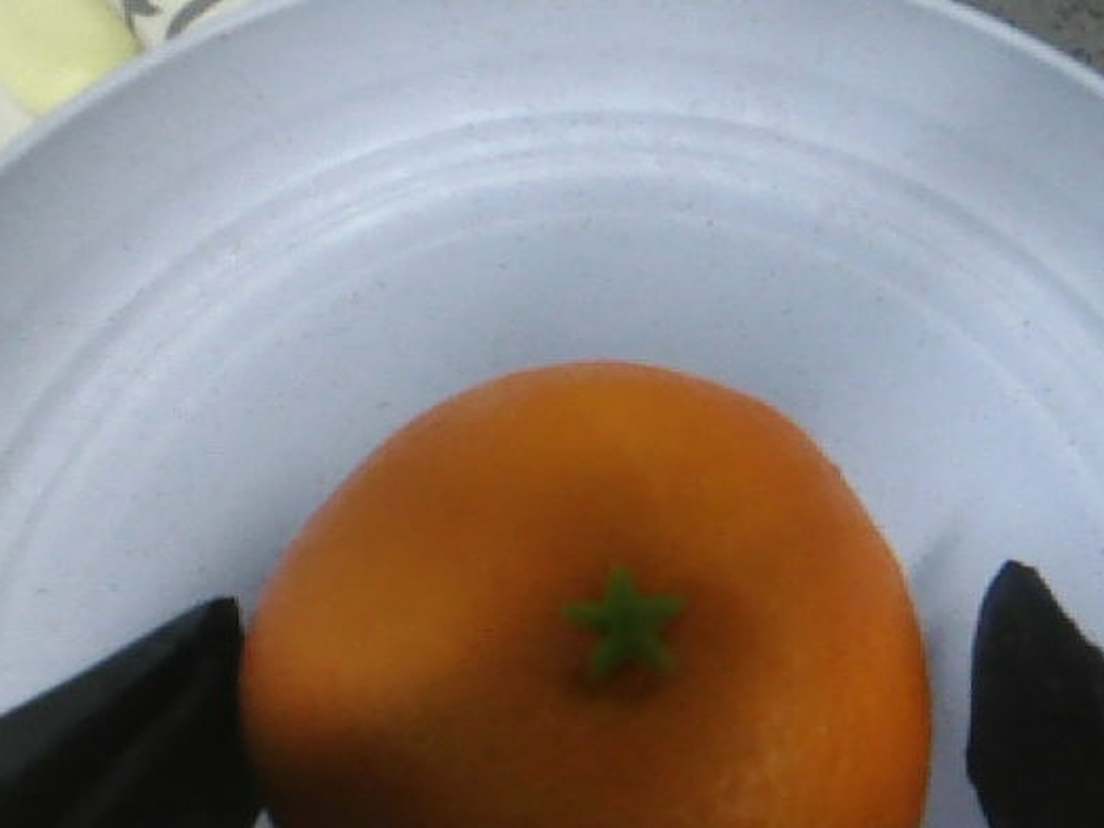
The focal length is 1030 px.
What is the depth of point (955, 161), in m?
0.16
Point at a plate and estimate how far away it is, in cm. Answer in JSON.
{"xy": [879, 216], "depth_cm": 16.8}
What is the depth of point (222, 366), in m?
0.16
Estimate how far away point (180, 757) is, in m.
0.09
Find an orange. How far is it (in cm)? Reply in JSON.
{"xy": [587, 681], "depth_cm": 9.1}
